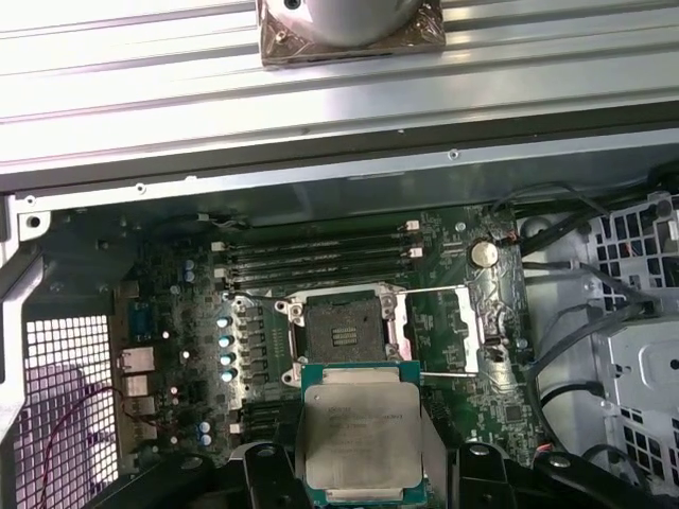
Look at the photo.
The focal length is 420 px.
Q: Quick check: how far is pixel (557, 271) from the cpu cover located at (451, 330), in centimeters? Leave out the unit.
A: 10.3
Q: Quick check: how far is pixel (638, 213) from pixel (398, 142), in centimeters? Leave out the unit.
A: 20.3
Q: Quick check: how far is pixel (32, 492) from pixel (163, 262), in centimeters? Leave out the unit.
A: 16.9
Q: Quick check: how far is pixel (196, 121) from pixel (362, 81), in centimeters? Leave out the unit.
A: 14.9
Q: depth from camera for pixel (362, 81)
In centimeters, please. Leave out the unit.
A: 36.5
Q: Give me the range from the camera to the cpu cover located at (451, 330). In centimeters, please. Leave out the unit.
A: 32.4
